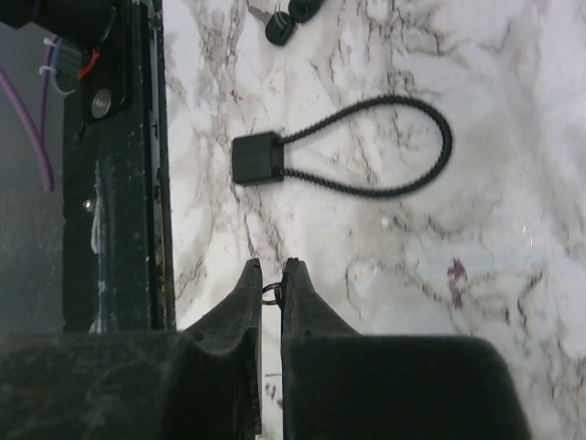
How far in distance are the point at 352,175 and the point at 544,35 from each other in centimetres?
12.0

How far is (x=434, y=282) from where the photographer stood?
0.193 metres

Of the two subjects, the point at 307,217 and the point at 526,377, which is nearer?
the point at 526,377

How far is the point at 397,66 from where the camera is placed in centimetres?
21.6

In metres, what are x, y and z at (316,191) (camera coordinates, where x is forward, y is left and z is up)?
(0.234, -0.013, 0.020)

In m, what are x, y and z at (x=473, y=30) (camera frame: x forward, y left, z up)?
(0.196, -0.099, 0.106)

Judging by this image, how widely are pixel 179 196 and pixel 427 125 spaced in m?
0.198

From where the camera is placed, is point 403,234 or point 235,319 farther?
point 403,234

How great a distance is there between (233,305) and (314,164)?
0.155m

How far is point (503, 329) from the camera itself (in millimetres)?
175

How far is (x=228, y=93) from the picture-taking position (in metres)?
0.281

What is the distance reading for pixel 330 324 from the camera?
82 millimetres

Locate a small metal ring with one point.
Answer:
(272, 293)

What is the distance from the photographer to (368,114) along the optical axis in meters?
0.222

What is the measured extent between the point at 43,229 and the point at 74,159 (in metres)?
0.088

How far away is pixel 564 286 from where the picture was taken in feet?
0.541

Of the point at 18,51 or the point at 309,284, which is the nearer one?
the point at 309,284

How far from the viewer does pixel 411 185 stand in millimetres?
201
